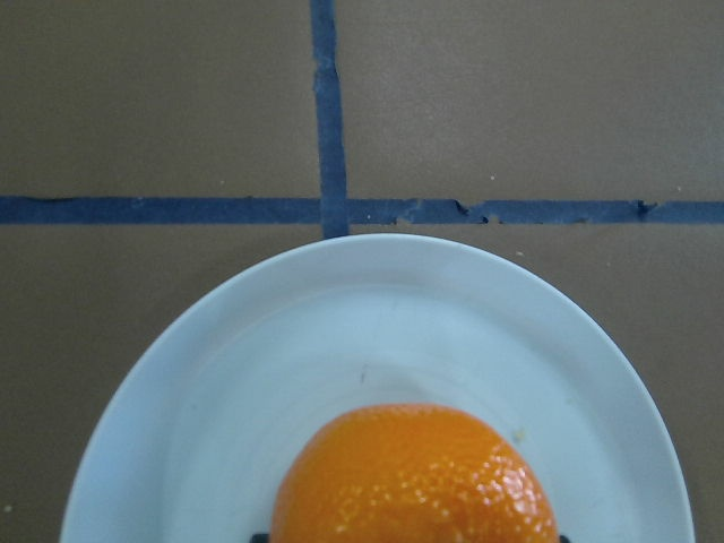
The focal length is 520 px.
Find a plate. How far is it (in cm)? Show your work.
Location: (341, 325)
Opposite edges: (119, 388), (645, 388)
Span in the image = 645 - 119 = 526 px
Physical span ≈ 17.4 cm
Depth = focal length × physical span / span in the image = 520 × 17.4 / 526 = 17.2 cm
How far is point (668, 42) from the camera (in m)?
0.237
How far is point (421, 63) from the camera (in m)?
0.214
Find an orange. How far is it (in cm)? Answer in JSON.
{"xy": [398, 472], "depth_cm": 13.9}
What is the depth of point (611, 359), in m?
0.183
